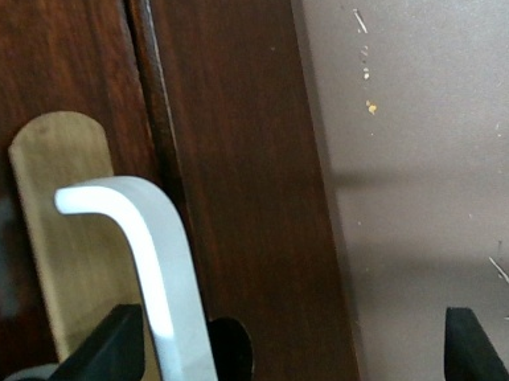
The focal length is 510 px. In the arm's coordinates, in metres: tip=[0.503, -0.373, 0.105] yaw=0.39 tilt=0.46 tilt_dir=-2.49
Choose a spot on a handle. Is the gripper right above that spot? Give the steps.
Handle: pixel (165, 265)
Spot straight below the gripper: (404, 203)
Error right in the image ~ -0.014 m
Error up in the image ~ 0.034 m (as if seen from straight overhead; perspective puts the point's pixel below the landing spot)
Image right, in the arm's axes = (cos(yaw), sin(yaw)) = (cos(0.39), sin(0.39)) = (0.925, 0.380)
Image up, in the arm's axes = (-sin(yaw), cos(yaw)) = (-0.380, 0.925)
Move = error right * image right + error up * image up = -0.014 * (0.925, 0.380) + 0.034 * (-0.380, 0.925) = (-0.026, 0.026) m
Target = tip + move = (0.503, -0.373) + (-0.026, 0.026) = (0.477, -0.347) m
Length of the move = sqrt((-0.026)**2 + 0.026**2) = 0.037 m
Lined up (within 0.02 m)? 0.037 >= 0.02, so no
